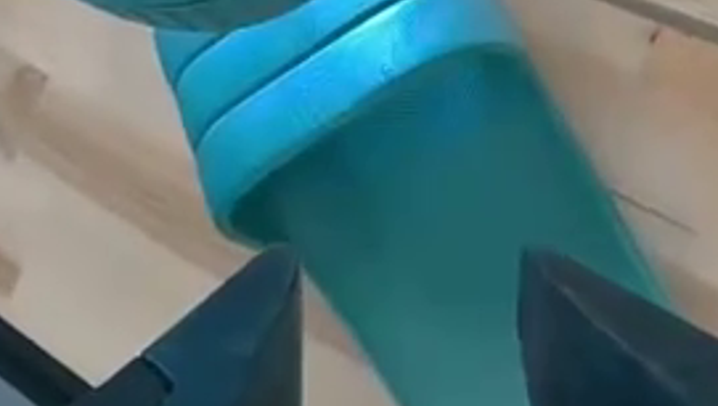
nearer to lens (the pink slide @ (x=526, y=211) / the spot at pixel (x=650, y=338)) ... Not found.
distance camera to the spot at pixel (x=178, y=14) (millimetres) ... 122
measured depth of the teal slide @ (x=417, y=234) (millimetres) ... 279
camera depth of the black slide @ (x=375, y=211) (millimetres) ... No black slide in view.
